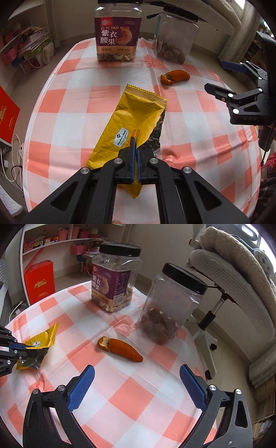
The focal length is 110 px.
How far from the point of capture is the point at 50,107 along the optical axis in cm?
15.3

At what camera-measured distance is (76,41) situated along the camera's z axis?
0.792m

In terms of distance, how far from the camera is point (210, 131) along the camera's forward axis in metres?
0.165

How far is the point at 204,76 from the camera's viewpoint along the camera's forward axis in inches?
9.84

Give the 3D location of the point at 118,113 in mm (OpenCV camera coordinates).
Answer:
(-22, -2, 131)

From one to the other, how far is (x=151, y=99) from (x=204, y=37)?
1.436 metres

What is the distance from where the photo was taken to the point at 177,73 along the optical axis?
20.0cm

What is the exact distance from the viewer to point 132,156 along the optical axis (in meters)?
0.085

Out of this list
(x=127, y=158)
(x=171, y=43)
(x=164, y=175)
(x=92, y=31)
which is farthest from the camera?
(x=92, y=31)

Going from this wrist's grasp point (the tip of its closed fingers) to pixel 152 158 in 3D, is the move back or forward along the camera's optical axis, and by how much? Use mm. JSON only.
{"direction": "back", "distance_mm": 50}

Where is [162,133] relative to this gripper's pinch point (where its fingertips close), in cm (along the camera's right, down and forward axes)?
(4.0, -0.5, 2.1)

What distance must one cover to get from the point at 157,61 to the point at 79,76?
0.189 meters

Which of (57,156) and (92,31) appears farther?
(92,31)

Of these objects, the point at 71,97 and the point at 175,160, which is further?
the point at 71,97

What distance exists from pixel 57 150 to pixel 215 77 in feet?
1.429

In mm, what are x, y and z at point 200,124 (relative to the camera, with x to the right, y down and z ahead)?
(118, 20, 169)

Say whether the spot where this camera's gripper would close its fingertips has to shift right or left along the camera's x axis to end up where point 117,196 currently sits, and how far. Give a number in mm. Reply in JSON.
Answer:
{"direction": "left", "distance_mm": 23}

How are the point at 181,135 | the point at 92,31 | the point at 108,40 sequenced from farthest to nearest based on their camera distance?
1. the point at 92,31
2. the point at 108,40
3. the point at 181,135

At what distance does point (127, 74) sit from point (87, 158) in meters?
0.172

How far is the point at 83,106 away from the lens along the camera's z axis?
0.162 meters

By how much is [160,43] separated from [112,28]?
0.445ft

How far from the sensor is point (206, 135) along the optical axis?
15.9cm

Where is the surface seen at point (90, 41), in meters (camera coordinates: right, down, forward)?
(-0.162, -0.258, 0.285)

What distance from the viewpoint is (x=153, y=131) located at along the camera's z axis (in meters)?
0.115

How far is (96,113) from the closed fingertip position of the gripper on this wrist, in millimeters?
77

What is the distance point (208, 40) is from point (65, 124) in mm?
1586

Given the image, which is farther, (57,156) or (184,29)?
(184,29)
